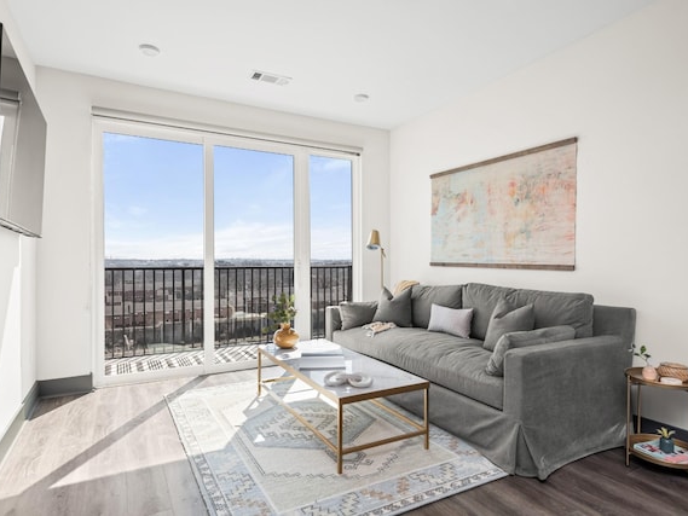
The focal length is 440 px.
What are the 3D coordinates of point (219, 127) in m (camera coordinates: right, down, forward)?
(-1.21, -1.27, 4.27)

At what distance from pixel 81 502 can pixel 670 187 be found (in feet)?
11.8

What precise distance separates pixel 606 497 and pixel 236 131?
13.3ft

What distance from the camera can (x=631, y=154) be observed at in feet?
9.21

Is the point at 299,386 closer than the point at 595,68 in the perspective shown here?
No

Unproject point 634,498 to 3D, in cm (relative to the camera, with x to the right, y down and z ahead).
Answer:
(137, 113, 203)

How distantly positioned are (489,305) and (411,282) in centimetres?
119

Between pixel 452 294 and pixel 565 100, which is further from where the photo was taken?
pixel 452 294

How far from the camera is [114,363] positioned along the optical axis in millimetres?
4426

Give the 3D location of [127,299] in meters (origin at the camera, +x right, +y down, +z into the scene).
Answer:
(-2.21, 0.42, 4.51)

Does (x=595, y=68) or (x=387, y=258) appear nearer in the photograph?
(x=595, y=68)

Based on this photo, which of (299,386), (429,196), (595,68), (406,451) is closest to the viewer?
(406,451)

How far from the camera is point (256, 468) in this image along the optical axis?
231cm

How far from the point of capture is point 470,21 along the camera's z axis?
287cm

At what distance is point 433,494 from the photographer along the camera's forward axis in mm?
2047

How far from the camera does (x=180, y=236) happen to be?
4256mm

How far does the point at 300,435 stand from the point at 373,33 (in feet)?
8.95

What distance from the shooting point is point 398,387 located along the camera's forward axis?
2.39 m

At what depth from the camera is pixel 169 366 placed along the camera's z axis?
4.36 metres

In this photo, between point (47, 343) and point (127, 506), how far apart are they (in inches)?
86.7

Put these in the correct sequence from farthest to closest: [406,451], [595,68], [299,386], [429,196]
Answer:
[429,196], [299,386], [595,68], [406,451]

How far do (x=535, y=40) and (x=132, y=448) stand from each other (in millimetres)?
3804

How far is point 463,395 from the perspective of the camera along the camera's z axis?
2.65 m
